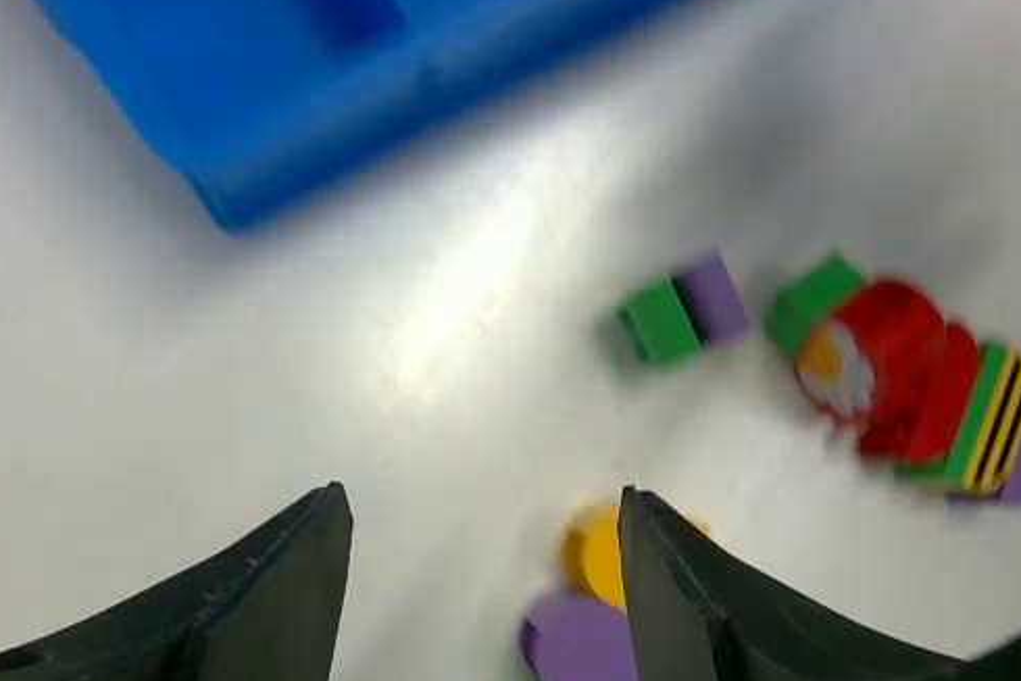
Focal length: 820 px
Which way should the camera turn, right or left, for the purple brick seen at (707,290) to leave the frame before whatever is at the centre of the current view does?

left

Suppose the picture is shown in a mirror. Does the purple brick seen at (707,290) then appear on the right?

no

